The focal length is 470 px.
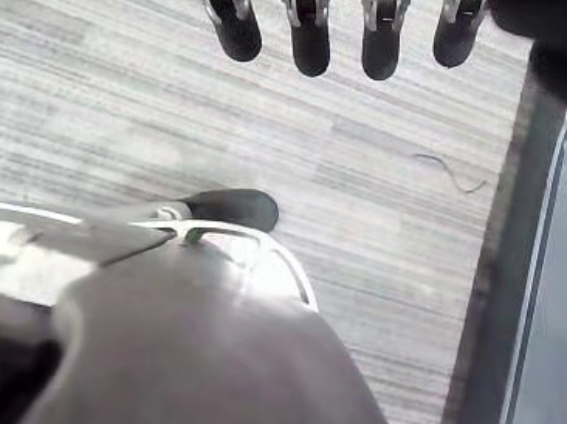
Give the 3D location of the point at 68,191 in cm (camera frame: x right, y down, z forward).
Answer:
(-23.4, -2.6, 57.4)

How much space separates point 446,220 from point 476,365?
199 millimetres

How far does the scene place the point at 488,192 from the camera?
61.7 centimetres

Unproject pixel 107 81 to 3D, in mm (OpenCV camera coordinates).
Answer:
(-199, -153, 577)

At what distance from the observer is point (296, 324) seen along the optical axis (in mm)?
168

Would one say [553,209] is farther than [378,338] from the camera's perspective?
No

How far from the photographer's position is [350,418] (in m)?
0.13

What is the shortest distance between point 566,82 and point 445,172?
577 mm

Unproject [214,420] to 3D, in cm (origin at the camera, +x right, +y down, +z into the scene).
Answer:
(-1.4, 4.3, 10.6)

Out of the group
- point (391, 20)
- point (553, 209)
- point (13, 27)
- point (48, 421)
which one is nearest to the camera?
point (48, 421)

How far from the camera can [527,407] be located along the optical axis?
1.671ft

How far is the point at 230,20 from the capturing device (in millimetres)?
152

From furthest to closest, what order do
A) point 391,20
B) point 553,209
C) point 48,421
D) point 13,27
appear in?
point 13,27 → point 553,209 → point 391,20 → point 48,421

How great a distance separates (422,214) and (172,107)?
0.34 m

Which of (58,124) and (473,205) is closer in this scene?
(58,124)

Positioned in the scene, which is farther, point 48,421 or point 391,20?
point 391,20

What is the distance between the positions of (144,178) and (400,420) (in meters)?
0.44

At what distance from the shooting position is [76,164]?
0.57 metres

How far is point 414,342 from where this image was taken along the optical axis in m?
0.62

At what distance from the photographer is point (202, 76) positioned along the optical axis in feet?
1.92

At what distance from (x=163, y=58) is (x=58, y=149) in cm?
15.5

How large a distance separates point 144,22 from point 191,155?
167 millimetres

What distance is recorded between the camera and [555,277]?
0.51 m
